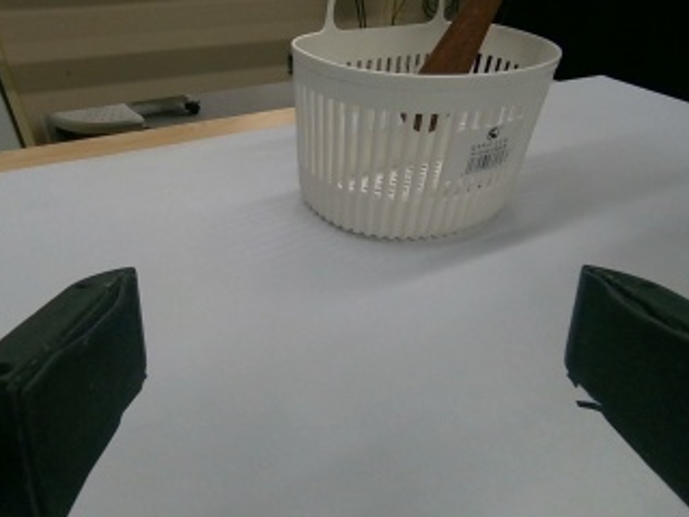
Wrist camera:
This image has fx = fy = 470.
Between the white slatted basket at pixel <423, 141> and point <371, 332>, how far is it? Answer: Looks like 4.1 inches.
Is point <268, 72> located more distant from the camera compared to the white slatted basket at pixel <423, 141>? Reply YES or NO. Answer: YES
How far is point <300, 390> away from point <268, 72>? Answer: approx 57.6 inches
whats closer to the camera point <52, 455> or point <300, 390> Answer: It's point <52, 455>.
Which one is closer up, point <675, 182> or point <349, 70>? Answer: Point <349, 70>, I think.
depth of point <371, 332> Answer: Maybe 9.0 inches.
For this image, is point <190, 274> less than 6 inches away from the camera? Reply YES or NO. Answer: NO
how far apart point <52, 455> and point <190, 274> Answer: That's roughly 8.0 inches.
